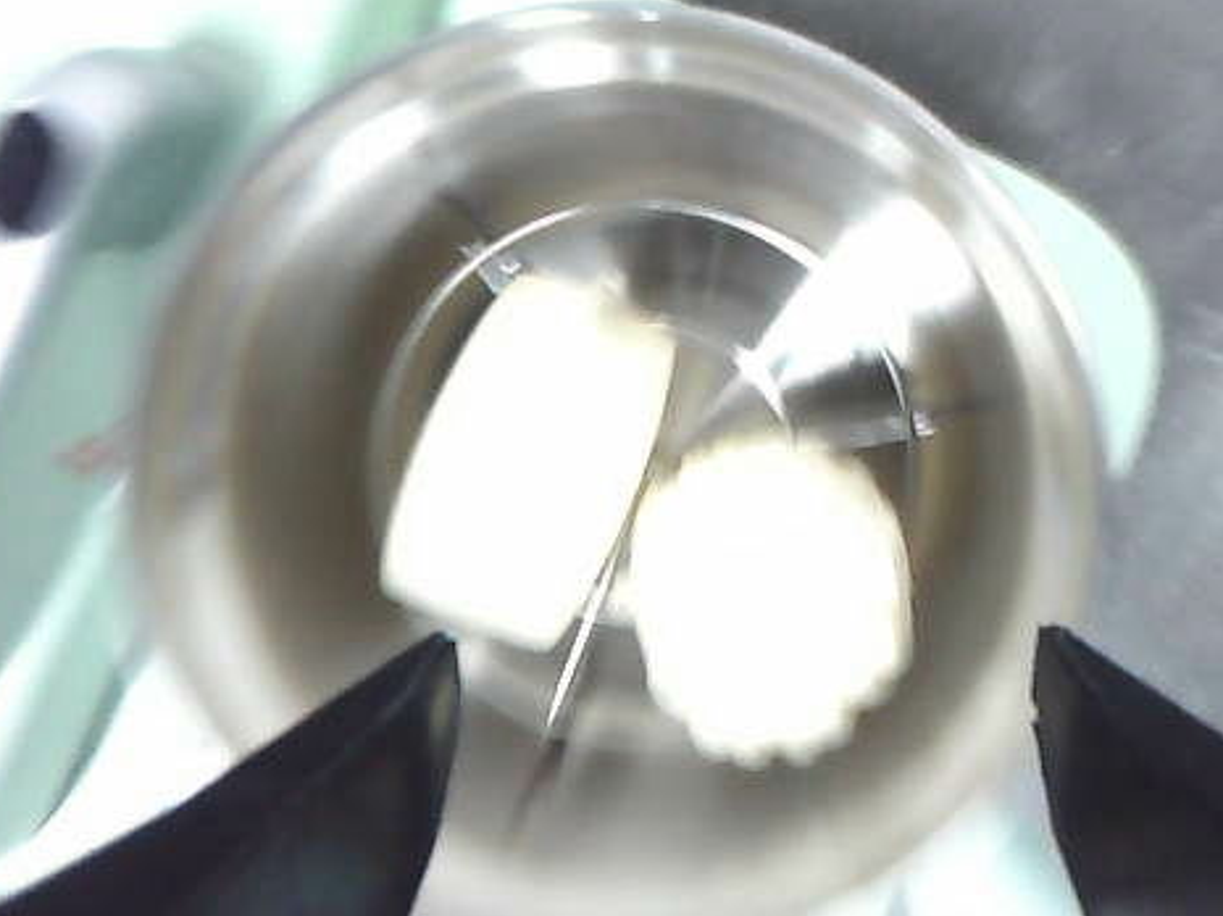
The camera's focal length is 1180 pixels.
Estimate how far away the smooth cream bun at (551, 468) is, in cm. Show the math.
True size ≈ 3.8 cm
Edge pixels: (424, 417), (629, 499)
Size in the image = sqrt((629 - 424)^2 + (499 - 417)^2) = 221 px
Distance = focal length * true size / size in the image = 1180 * 3.8 / 221 = 20.3 cm
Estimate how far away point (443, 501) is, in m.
0.199
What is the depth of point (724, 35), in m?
0.181
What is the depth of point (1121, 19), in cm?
30.7
